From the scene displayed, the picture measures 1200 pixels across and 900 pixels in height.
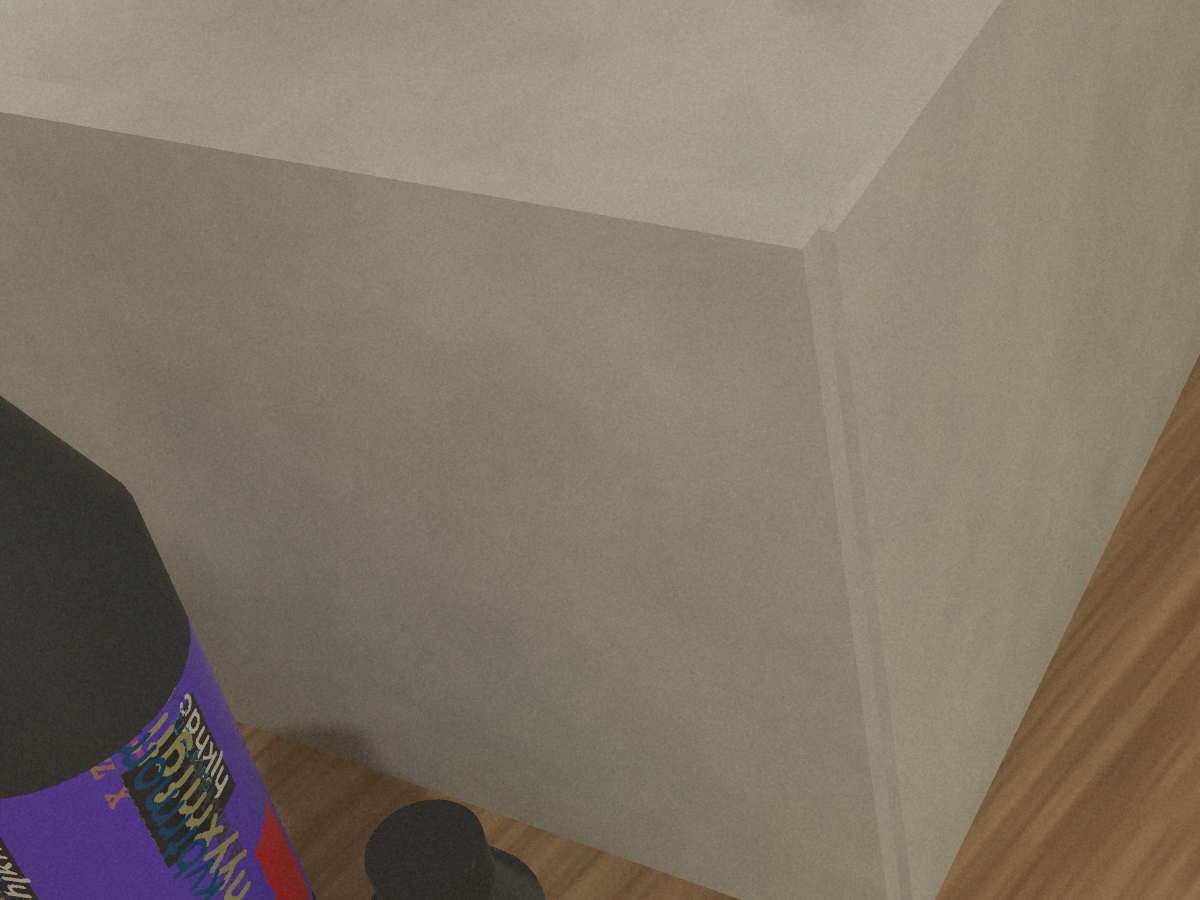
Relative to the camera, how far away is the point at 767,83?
429 millimetres

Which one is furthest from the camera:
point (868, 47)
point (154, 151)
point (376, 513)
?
point (376, 513)

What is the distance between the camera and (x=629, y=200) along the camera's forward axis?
1.319 feet

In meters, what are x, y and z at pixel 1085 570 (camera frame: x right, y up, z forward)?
(0.158, -0.039, 0.619)

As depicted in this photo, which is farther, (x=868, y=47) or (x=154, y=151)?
(x=154, y=151)

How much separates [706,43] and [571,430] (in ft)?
0.316

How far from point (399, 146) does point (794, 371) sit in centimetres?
10.7

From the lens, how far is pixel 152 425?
0.547 meters

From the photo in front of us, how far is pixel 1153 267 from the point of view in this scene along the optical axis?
0.614m

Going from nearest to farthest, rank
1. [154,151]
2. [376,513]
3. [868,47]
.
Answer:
[868,47] < [154,151] < [376,513]

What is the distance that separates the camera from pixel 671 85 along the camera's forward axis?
436mm

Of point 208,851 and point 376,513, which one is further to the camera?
point 376,513

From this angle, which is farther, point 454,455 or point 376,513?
point 376,513

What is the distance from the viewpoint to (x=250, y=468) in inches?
21.10

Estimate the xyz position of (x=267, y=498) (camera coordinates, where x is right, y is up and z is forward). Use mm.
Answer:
(-94, -14, 542)

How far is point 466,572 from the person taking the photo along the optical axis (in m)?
0.515

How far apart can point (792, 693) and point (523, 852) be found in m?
0.143

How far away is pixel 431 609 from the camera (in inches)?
21.14

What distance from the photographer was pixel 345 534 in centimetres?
53.4

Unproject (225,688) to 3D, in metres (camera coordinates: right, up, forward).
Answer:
(-0.125, -0.079, 0.635)

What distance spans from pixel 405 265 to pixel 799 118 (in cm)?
9.7

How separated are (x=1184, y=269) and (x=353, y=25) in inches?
12.37

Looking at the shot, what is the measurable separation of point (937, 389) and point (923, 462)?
18mm
